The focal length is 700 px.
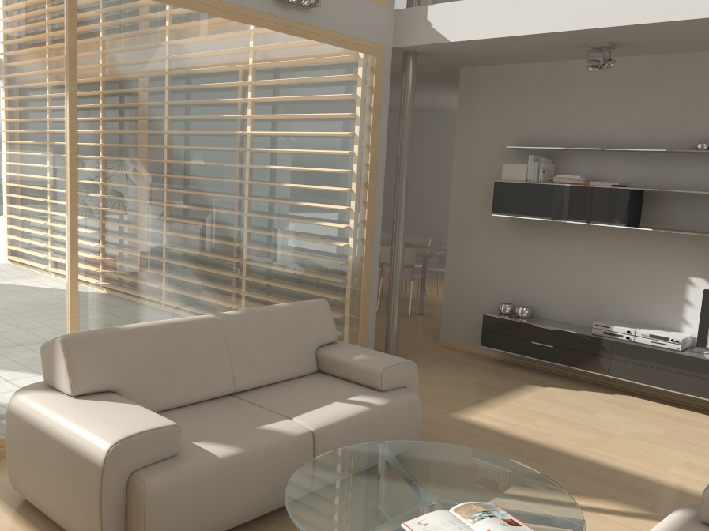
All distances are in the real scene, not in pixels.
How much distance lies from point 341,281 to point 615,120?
8.55 ft

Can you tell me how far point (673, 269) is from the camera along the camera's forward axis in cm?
552

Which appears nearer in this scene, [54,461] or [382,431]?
[54,461]

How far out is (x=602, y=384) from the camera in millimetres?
5919

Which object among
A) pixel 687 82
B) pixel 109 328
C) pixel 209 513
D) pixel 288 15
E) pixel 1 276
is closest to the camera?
pixel 209 513

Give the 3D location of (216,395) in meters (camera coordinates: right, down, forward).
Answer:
(-0.73, 0.69, 3.70)

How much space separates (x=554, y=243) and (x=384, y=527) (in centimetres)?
413

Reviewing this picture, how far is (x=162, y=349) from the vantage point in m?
3.53

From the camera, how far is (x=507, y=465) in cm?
321

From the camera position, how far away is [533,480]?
3056 mm

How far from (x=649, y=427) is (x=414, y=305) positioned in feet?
14.5

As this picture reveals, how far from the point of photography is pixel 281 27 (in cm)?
494

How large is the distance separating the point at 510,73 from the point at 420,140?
17.6ft

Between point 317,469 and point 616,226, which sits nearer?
point 317,469

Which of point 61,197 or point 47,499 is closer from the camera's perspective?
point 47,499

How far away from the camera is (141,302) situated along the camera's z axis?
4382mm

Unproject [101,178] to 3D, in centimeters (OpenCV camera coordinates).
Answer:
(-147, -51, 409)

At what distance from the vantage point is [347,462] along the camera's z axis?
313 centimetres

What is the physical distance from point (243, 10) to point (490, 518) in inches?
141

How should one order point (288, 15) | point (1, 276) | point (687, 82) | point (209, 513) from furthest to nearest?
point (687, 82) → point (288, 15) → point (1, 276) → point (209, 513)

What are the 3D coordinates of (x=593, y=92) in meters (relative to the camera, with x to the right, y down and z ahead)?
(1.99, -1.44, 5.86)

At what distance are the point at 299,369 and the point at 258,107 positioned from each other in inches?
74.4

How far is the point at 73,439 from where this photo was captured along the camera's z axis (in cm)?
288
